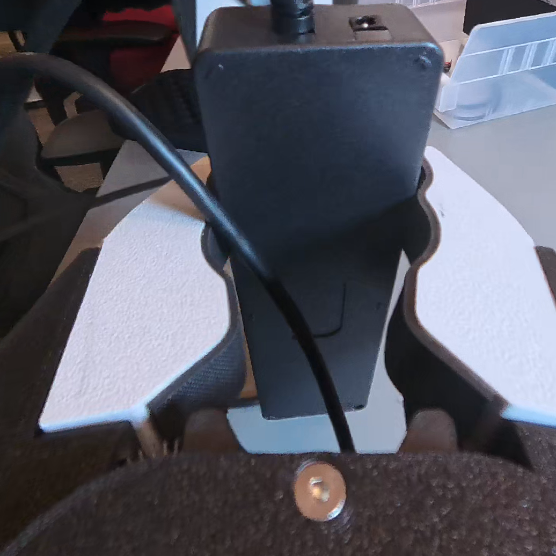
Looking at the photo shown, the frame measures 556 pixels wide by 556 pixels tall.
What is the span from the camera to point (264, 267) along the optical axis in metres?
0.102

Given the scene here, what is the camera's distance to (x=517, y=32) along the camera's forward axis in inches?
11.45

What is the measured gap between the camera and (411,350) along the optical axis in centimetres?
7.3

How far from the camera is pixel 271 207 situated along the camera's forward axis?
9.8 centimetres

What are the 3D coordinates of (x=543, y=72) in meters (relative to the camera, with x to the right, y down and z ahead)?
(0.237, -0.184, 0.334)

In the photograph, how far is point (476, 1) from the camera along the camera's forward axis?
439 millimetres

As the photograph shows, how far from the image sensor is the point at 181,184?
0.090 m

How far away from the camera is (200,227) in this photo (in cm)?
9.8

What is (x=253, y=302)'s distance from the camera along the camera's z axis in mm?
126

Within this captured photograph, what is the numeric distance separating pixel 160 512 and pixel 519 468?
0.042 meters

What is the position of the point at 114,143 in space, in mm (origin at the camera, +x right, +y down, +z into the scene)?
(-188, -163, 501)

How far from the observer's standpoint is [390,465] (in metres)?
0.057

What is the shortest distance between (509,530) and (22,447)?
61mm

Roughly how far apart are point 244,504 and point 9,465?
0.032 meters

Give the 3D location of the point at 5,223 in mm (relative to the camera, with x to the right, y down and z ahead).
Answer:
(-175, -41, 298)
